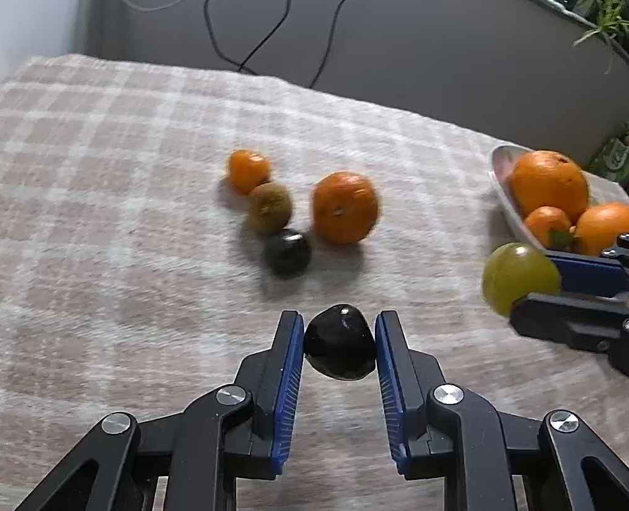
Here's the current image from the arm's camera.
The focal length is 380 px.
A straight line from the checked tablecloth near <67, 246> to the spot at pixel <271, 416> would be 14.7 cm long.
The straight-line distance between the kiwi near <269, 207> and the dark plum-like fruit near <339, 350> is 10.3 cm.
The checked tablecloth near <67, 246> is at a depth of 16.3 cm.
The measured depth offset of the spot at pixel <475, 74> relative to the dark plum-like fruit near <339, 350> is 50.2 cm.
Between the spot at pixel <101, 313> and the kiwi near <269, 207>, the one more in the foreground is the spot at pixel <101, 313>.
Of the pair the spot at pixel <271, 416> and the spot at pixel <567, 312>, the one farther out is the spot at pixel <567, 312>.
